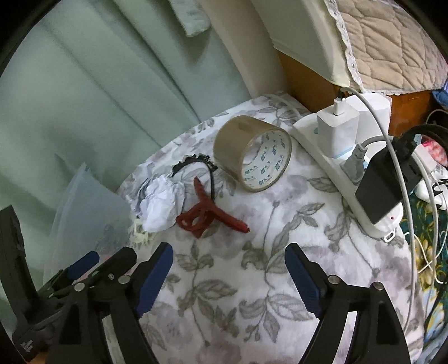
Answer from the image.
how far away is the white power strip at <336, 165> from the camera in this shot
163 mm.
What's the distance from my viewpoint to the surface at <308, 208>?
185 mm.
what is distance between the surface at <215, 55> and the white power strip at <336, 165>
289 mm.
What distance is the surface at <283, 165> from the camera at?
220 mm.
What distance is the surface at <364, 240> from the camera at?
135 mm.
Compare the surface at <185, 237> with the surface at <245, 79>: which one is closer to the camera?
The surface at <185, 237>.
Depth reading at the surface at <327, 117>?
134 mm.
